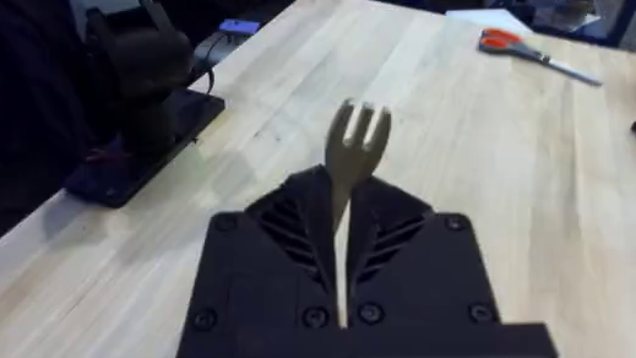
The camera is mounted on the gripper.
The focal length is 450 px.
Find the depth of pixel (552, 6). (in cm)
The camera is 196.0 centimetres from pixel (552, 6).
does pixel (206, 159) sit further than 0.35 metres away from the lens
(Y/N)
Y.
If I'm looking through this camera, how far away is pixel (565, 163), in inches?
20.2 inches from the camera.
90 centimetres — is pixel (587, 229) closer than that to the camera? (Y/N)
Y.
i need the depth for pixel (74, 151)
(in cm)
Estimated at 144.4 centimetres.
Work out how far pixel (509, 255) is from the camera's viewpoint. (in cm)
Estimated at 41.0 centimetres.
